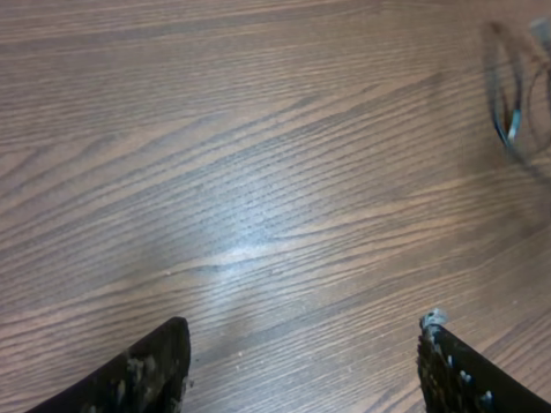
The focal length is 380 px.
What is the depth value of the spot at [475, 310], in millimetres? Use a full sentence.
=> Relative to the camera, the spot at [475, 310] sits at a depth of 359 mm.
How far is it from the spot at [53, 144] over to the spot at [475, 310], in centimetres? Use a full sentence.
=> The real-world distance between the spot at [53, 144] and the spot at [475, 310] is approximately 41.0 cm.
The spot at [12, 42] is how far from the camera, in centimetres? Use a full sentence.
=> The distance from the camera to the spot at [12, 42] is 32.2 cm.
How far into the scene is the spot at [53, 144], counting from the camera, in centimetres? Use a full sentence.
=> Measured from the camera, the spot at [53, 144] is 31.4 cm away.
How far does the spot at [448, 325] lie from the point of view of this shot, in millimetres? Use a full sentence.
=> Relative to the camera, the spot at [448, 325] sits at a depth of 351 mm.
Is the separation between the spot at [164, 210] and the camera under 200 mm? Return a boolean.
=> False
